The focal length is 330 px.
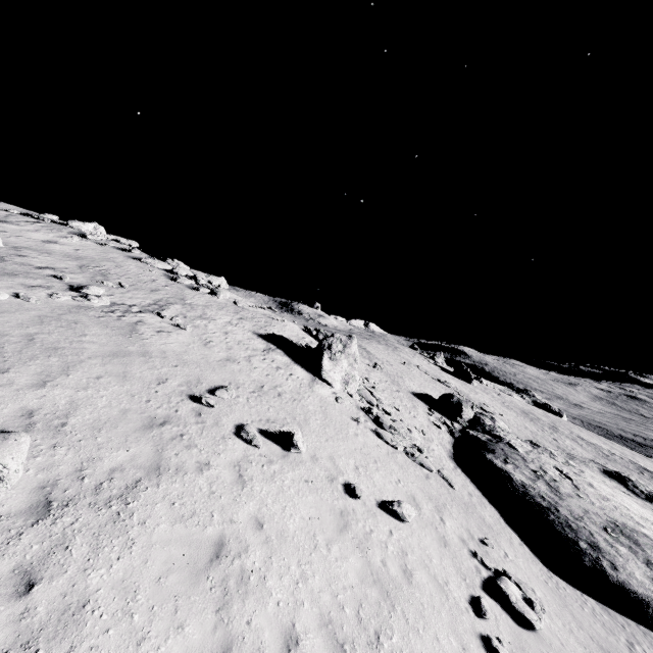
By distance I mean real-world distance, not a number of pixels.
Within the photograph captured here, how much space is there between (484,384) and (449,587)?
238 ft

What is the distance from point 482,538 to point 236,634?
1065cm

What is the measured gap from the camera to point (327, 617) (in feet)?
20.8

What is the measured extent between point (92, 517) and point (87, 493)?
616 millimetres

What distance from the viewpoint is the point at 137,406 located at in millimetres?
9617

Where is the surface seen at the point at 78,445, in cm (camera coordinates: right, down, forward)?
(-566, 271, 743)

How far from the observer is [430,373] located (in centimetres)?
4681

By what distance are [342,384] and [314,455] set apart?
8.09 meters

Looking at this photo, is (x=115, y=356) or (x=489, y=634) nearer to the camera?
(x=489, y=634)

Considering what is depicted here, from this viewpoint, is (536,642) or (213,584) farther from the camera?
(536,642)

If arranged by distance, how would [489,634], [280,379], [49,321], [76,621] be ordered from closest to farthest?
[76,621]
[489,634]
[49,321]
[280,379]

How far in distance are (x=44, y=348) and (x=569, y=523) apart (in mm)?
22352

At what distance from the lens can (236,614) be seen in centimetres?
562

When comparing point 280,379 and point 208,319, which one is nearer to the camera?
point 280,379

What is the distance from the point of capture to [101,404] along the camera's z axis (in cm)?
904

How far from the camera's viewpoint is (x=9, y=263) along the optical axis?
613 inches

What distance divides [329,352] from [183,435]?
11.7 m

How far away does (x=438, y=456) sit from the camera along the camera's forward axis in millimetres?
18469

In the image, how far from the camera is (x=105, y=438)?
26.2 ft

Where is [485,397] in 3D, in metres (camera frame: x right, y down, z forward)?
(23.83, 10.65, 49.03)

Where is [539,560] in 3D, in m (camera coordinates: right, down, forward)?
(8.58, 9.45, 13.17)

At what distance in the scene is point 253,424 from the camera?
1151 centimetres

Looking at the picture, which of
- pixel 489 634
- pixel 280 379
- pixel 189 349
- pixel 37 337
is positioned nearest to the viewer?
pixel 489 634
